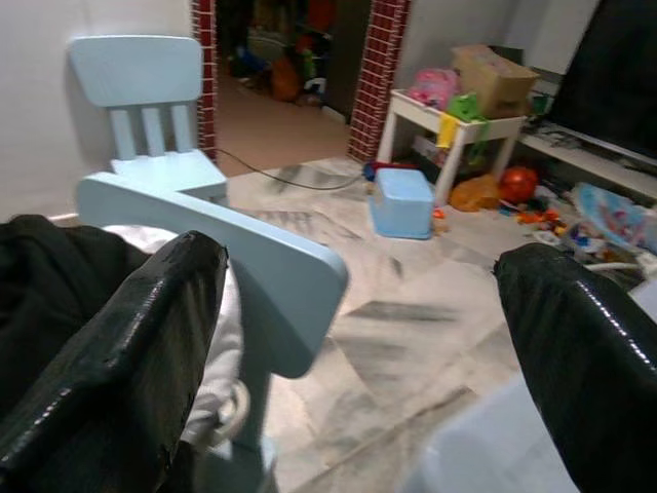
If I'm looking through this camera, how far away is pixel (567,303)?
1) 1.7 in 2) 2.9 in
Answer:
2
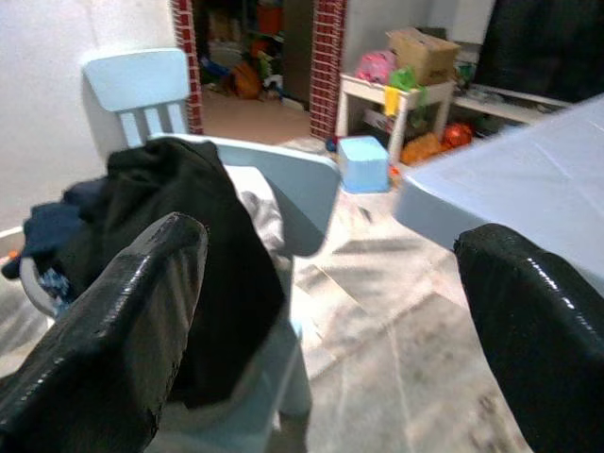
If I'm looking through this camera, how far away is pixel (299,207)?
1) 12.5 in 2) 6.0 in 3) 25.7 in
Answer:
3
